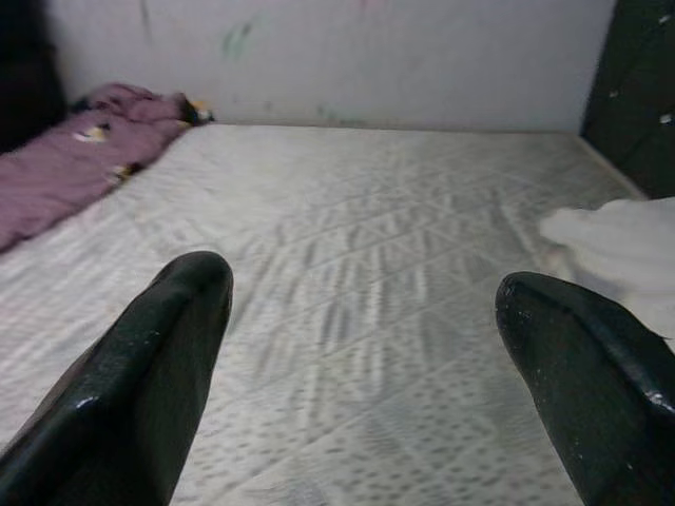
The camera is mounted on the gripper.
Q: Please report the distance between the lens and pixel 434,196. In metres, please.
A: 0.963 metres
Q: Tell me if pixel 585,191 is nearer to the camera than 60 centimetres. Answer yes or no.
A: no
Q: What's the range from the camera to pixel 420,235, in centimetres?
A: 81.9 centimetres
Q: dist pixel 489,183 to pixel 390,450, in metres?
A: 0.749 metres
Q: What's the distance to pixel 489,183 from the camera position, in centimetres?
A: 102.1 centimetres
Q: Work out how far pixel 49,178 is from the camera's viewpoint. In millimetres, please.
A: 1042 millimetres
